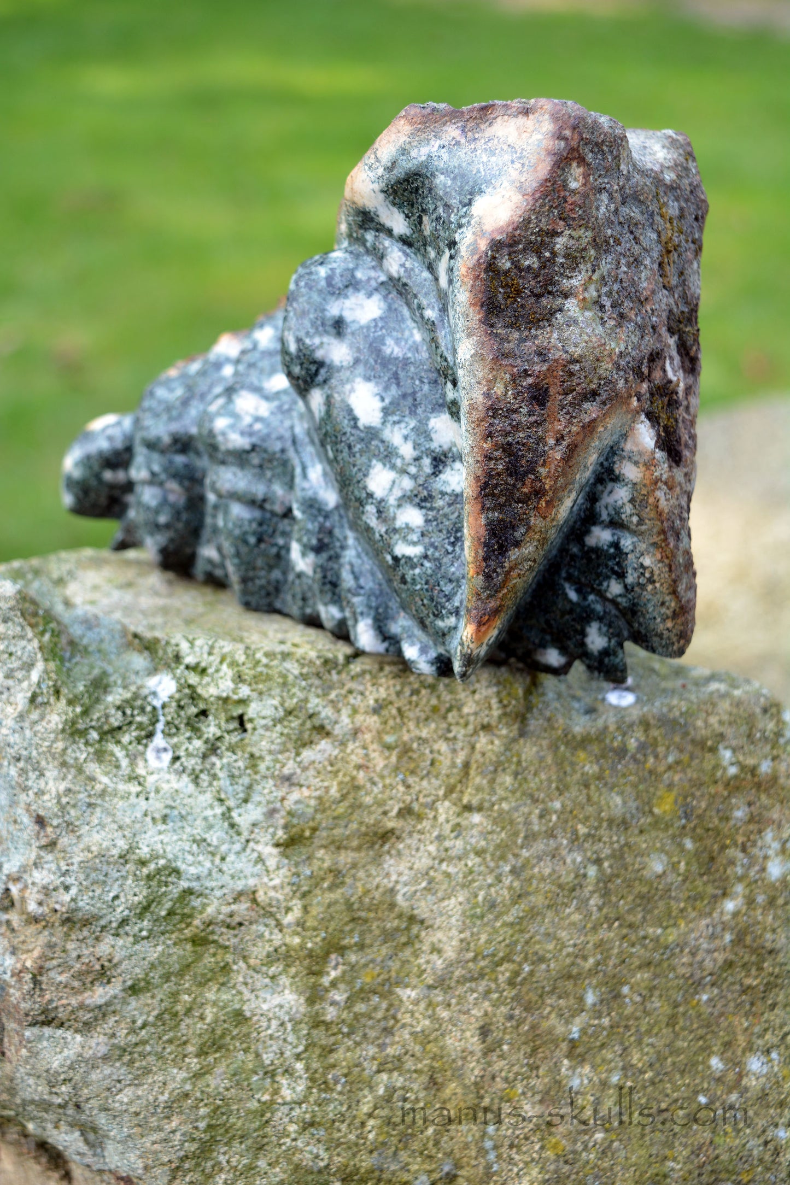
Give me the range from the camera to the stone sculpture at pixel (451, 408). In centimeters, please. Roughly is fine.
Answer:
40 centimeters
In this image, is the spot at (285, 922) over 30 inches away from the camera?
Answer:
no
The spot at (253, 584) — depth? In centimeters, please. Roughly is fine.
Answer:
46 centimeters
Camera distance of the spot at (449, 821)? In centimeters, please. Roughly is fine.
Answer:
42 centimeters
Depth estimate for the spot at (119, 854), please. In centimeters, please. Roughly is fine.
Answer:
41 centimeters
